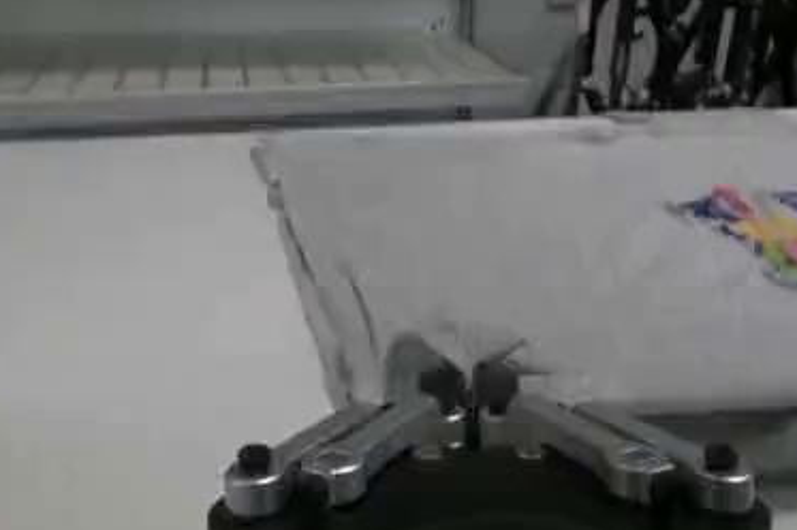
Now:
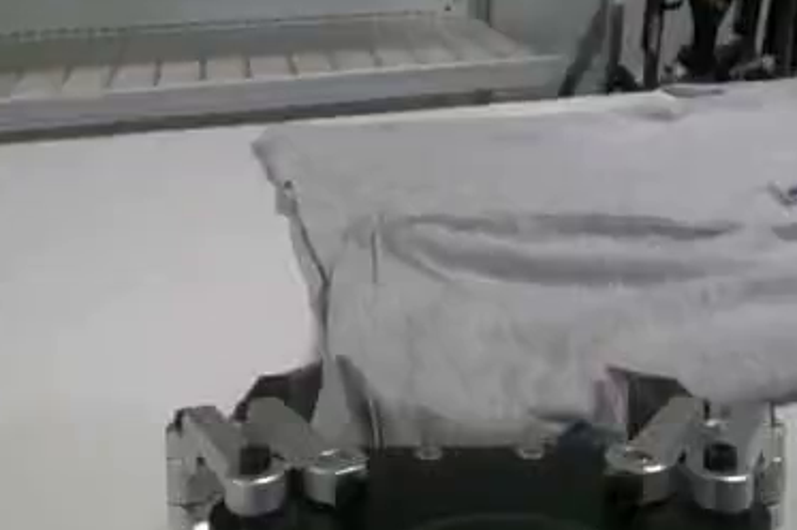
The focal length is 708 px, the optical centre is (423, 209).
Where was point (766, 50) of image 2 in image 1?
[725, 78]
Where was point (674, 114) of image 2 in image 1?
[606, 138]
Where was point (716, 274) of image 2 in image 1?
[606, 269]
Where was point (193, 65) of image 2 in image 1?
[196, 72]
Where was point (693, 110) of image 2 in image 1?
[624, 135]
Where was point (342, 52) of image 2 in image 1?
[334, 65]
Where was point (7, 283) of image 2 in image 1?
[58, 254]
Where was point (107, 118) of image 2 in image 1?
[117, 118]
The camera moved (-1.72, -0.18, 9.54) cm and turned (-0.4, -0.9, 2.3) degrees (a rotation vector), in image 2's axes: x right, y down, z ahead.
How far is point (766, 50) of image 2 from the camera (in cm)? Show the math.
Same point in image 1: (725, 78)
Lens distortion: small
Without the rotation = (725, 78) rotated by (0.4, 0.9, -2.3) degrees = (733, 60)
Shift in x = 733 - 766 = -33 px
Pixels from centre = 733 - 423 = 310 px
Depth = (focal length · move right - pixels from centre · move ahead) / shift = (708 · (-1.72) - 310 · 9.54) / (-33) = (-1217.76 - 2957.4) / (-33) = -4175.16 / (-33) = 126.5 cm
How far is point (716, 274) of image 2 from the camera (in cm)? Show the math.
Same point in image 1: (606, 269)
Lens distortion: small
Without the rotation = (606, 269) rotated by (0.4, 0.9, -2.3) degrees = (620, 257)
Shift in x = 620 - 716 = -96 px
Pixels from centre = 620 - 423 = 197 px
Depth = (focal length · move right - pixels from centre · move ahead) / shift = (708 · (-1.72) - 197 · 9.54) / (-96) = (-1217.76 - 1879.38) / (-96) = -3097.14 / (-96) = 32.3 cm
